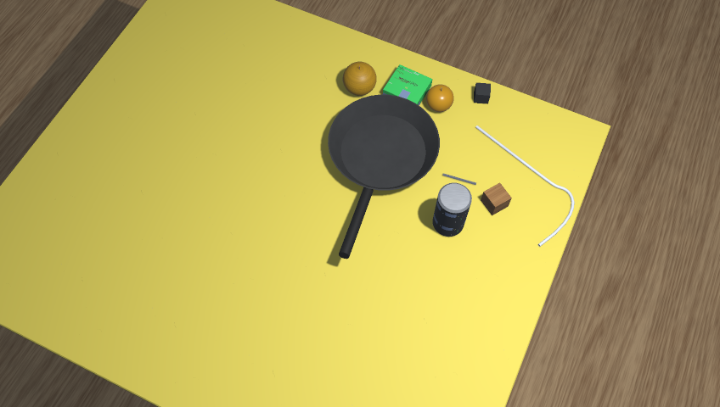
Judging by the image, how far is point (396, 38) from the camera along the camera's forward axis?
8.170ft

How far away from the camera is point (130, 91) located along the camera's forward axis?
5.335 feet

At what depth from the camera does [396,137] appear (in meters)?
1.57

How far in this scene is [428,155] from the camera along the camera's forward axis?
5.033ft

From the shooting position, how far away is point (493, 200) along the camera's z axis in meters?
1.46

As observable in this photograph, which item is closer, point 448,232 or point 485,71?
point 448,232

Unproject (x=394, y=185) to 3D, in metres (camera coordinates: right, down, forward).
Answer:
(0.074, -0.039, 1.514)

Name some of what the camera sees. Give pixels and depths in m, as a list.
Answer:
- pan [381,149]: 1.553 m

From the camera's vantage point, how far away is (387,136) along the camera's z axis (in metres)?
1.57

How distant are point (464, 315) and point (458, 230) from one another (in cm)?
17.4

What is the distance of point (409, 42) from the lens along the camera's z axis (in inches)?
97.71

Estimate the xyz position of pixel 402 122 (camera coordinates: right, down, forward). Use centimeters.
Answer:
(9.4, -18.2, 158.4)

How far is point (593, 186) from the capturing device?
2.23 metres

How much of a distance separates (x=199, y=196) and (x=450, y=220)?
1.752 feet

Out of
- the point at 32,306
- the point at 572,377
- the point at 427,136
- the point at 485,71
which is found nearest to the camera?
the point at 32,306

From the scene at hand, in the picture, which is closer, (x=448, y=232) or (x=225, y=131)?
(x=448, y=232)

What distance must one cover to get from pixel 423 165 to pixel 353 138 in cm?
16.7

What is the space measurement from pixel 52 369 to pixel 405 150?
119.9cm
